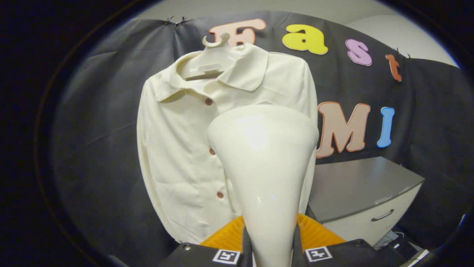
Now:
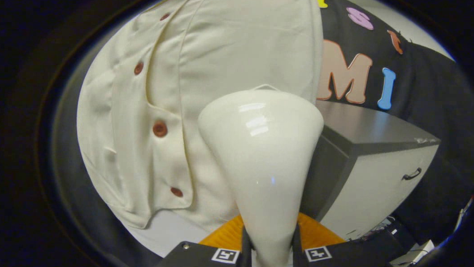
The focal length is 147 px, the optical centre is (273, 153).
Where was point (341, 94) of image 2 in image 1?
[342, 148]
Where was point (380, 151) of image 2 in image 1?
[343, 217]
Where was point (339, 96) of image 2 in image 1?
[340, 150]
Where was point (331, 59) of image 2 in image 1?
[332, 120]
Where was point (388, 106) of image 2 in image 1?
[388, 143]
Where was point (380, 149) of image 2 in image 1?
[343, 216]
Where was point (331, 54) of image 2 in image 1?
[332, 114]
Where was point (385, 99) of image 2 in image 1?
[384, 138]
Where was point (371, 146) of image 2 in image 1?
[335, 217]
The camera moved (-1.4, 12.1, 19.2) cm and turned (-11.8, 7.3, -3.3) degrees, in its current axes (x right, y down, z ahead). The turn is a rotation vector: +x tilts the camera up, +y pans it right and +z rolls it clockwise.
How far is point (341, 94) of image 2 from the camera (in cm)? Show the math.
Match in image 1: (342, 148)
Lens distortion: too large to triangulate
Estimated depth: about 53.0 cm
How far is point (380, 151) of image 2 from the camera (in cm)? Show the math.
Match in image 1: (343, 217)
Lens distortion: too large to triangulate
Estimated depth: about 14.7 cm
